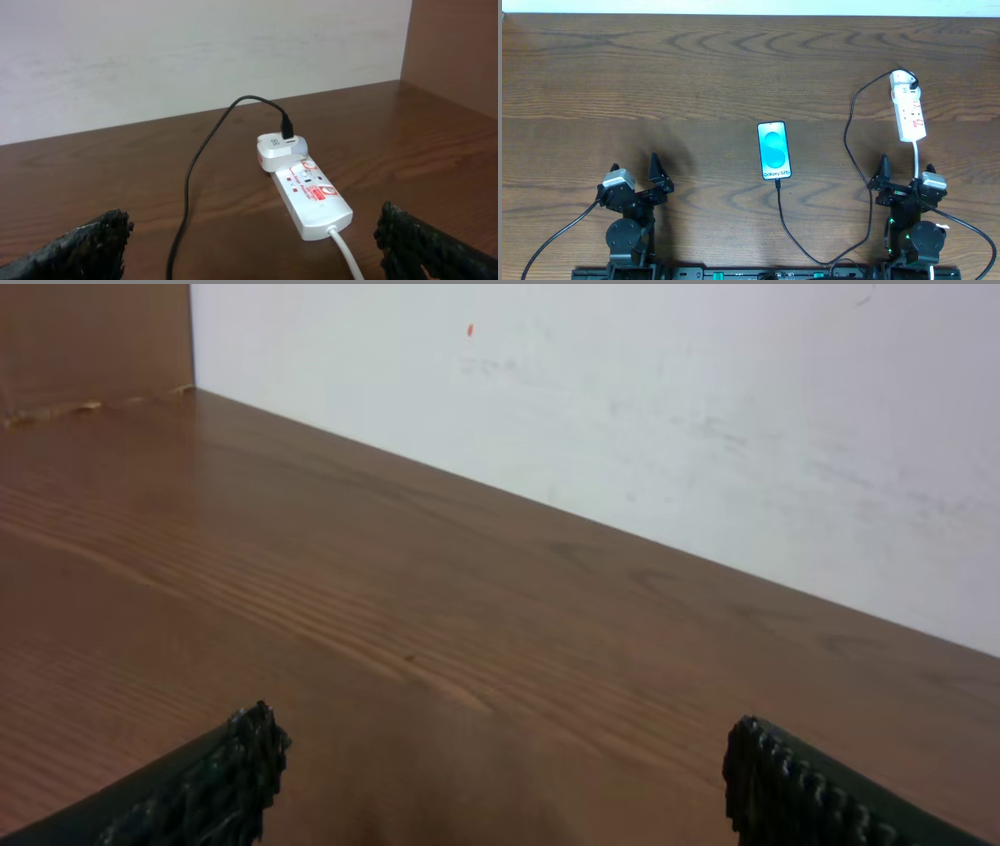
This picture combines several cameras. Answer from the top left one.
Query: How far are the gripper fingertips from the white adapter at <277, 149>? Use mm. Roughly is fine. Spell it out.
Result: Two hundred fifty-four millimetres
Query: How far are the gripper fingertips from the strip at <312, 197>? Use mm. Roughly is fine. Spell it out.
Result: Two hundred twenty-three millimetres
